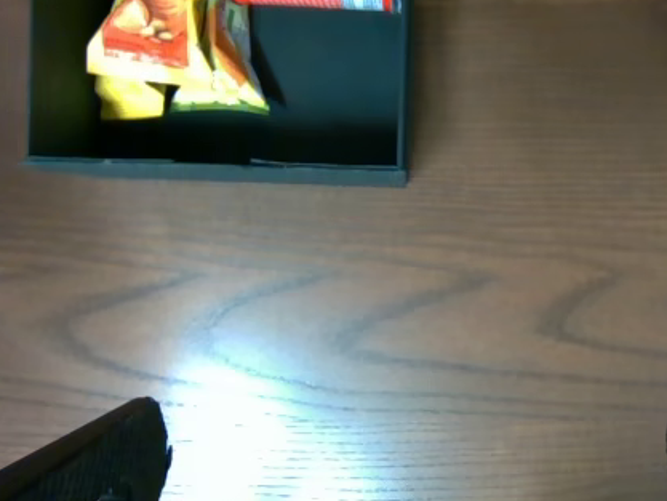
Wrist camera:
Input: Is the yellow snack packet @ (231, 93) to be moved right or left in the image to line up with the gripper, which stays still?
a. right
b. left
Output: a
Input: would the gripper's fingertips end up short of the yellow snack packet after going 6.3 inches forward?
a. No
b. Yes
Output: b
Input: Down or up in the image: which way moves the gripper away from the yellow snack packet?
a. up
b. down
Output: b
